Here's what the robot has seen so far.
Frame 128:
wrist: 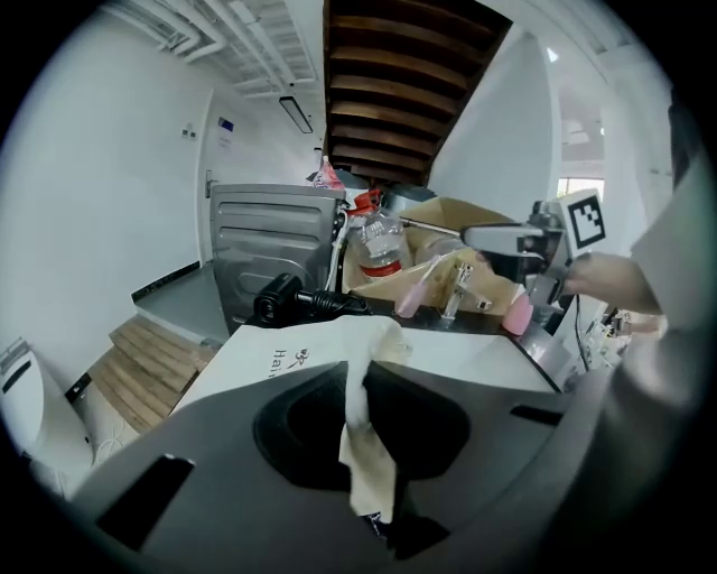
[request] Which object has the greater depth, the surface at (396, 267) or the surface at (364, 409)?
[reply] The surface at (396, 267)
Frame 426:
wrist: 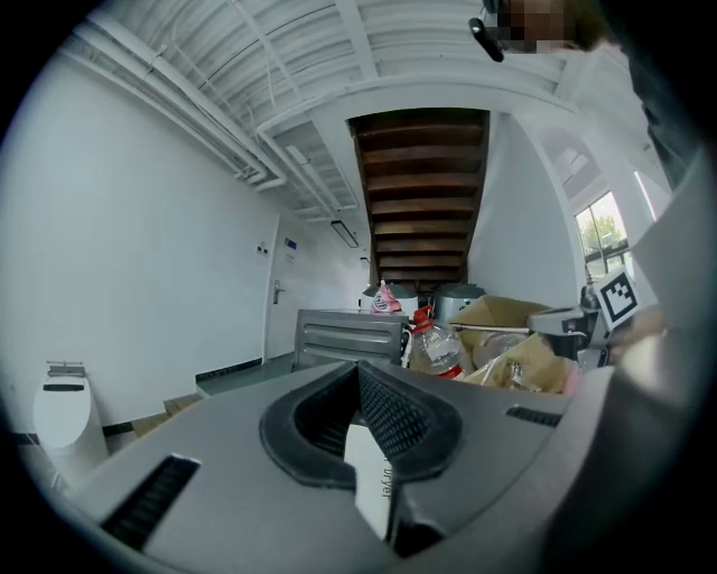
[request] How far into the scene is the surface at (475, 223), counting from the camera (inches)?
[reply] Roughly 65.9 inches
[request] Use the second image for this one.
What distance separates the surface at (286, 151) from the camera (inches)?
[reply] Roughly 54.7 inches
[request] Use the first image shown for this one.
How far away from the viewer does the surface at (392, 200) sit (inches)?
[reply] Roughly 52.8 inches
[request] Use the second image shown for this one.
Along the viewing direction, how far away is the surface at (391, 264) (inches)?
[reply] Roughly 94.2 inches
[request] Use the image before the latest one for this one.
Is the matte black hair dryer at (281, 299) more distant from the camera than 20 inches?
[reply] No
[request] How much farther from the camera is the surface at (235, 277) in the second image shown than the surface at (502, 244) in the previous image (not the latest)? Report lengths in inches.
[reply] 56.6 inches
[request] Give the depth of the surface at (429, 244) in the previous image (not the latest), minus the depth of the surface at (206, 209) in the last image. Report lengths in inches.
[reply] -17.2 inches
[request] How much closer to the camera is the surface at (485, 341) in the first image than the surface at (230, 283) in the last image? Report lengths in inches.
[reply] 45.3 inches
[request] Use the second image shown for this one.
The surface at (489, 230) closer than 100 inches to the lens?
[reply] Yes
